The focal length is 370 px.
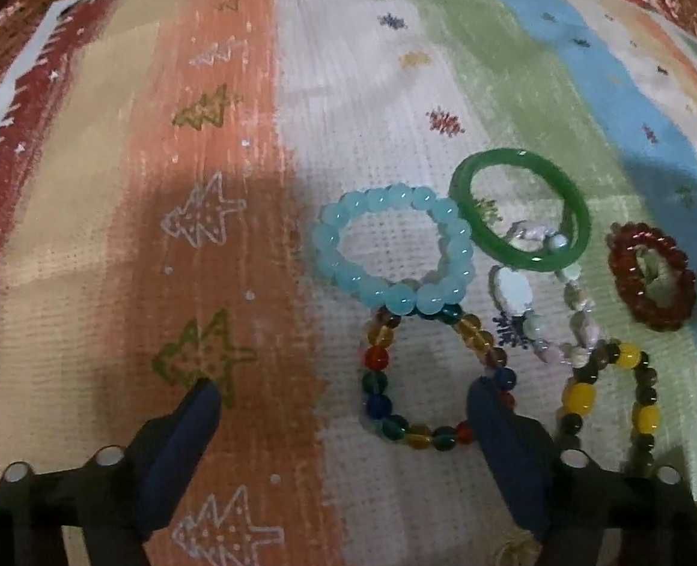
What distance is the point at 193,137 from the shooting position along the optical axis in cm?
17.7

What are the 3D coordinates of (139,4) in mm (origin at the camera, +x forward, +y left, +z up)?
(249, 211, 285)

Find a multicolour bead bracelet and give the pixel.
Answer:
[428, 377]

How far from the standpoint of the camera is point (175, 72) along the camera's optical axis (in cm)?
19.9

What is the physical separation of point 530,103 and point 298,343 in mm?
210

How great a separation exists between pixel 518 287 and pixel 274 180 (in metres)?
0.122

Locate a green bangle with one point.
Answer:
(518, 215)

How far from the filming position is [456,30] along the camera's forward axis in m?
0.232

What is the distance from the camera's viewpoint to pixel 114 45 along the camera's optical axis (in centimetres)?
21.9

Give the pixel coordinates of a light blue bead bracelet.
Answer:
(393, 252)

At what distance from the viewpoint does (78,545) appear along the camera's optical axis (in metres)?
0.095

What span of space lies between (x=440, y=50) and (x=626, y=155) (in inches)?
6.01

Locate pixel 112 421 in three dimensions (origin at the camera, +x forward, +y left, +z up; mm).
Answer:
(120, 96, -56)

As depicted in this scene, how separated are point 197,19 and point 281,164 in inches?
7.56

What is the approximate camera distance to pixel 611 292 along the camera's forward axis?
0.155 m

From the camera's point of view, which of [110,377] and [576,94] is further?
[576,94]

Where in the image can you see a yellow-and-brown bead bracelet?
[608,395]

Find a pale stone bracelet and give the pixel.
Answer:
(542,312)

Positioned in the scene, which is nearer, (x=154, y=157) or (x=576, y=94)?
(x=154, y=157)

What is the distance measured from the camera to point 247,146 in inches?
6.86

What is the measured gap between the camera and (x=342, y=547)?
0.108 m

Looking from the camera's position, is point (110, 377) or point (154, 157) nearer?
point (110, 377)

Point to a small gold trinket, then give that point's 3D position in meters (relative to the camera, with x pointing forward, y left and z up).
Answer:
[511, 551], at (0.109, -0.066, -0.108)
